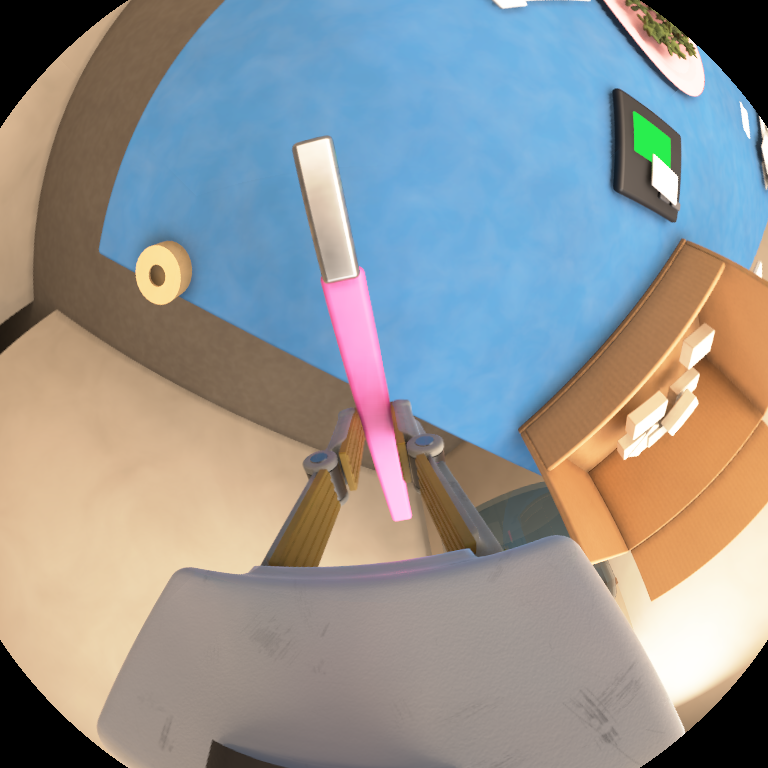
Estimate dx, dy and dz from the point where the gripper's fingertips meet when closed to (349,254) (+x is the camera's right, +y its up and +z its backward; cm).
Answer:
(-1.1, 8.8, 5.6)

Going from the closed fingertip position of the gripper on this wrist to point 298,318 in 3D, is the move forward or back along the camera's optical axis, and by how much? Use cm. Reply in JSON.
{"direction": "forward", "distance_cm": 12.6}

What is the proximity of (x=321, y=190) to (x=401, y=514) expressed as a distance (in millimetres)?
281

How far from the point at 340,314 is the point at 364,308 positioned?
12mm

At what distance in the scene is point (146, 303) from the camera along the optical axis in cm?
90.5

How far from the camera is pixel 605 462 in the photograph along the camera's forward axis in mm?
536

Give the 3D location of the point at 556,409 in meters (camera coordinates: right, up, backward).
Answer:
(0.275, -0.041, -0.384)

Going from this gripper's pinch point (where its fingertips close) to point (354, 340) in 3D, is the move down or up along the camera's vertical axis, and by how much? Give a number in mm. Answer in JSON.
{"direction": "up", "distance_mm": 53}

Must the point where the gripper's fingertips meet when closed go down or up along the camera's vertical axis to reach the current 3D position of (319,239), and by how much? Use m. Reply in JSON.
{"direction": "up", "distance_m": 0.093}

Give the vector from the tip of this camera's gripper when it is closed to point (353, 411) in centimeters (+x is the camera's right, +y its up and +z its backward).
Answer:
(-1.5, 1.2, -0.6)

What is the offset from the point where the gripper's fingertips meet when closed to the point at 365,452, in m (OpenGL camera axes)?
(-0.102, -0.365, -1.399)

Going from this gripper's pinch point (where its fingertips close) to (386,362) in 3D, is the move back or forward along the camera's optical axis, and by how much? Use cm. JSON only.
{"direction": "forward", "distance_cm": 17.1}

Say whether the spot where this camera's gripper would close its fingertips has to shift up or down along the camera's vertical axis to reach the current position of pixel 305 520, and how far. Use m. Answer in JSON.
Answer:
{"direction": "down", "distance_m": 0.019}

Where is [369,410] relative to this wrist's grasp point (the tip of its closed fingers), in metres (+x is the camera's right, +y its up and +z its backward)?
(-0.005, 0.013, -0.006)

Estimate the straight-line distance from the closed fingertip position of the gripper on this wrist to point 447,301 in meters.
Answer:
0.193

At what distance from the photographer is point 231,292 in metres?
0.267

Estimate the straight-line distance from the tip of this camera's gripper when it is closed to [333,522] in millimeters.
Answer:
69

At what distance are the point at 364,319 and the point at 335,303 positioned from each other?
0.017 meters

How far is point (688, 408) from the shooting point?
0.289 metres

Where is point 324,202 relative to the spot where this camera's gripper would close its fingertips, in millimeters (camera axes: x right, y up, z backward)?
(-21, 107, 71)
